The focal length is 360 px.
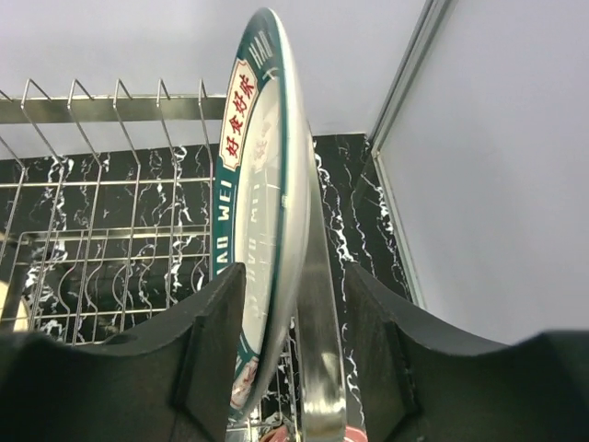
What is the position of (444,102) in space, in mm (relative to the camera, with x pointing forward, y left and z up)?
(512, -210, 175)

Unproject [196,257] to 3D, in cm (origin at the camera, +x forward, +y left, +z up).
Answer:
(60.8, 17.2, -5.5)

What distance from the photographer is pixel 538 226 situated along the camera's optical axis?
0.37 m

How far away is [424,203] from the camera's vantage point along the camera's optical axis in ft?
1.96

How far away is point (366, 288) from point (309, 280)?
0.220ft

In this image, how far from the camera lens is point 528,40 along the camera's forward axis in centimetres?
36.2

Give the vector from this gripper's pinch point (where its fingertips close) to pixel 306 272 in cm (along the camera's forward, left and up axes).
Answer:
(2.6, -0.6, -0.4)

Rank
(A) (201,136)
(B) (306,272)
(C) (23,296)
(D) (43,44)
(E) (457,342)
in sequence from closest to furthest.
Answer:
(E) (457,342), (B) (306,272), (D) (43,44), (C) (23,296), (A) (201,136)

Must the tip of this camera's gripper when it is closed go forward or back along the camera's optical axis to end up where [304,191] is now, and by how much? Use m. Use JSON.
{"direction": "back", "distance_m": 0.040}

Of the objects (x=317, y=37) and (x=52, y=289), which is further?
(x=52, y=289)

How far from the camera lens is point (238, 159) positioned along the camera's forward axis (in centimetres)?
25.9

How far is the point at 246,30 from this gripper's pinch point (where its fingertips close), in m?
0.13

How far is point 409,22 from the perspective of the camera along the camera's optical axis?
0.52 metres

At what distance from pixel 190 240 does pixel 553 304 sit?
0.52 meters

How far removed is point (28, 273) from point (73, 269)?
6.9 centimetres

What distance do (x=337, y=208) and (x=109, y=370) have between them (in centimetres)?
63.5

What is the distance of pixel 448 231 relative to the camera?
537 mm

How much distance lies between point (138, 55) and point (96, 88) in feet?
0.32

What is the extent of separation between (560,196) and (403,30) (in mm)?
338

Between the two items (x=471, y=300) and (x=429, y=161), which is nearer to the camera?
(x=471, y=300)

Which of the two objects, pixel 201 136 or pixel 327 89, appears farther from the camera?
pixel 201 136

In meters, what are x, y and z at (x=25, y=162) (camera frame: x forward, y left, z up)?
(0.658, 0.504, 0.115)

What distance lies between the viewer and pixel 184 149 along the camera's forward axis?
696 mm

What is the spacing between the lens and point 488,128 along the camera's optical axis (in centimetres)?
43.2

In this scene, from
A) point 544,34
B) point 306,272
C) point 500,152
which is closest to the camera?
point 306,272

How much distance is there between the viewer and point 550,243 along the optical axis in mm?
361

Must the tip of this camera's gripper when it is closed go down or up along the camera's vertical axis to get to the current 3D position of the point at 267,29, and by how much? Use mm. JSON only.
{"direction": "up", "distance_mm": 102}
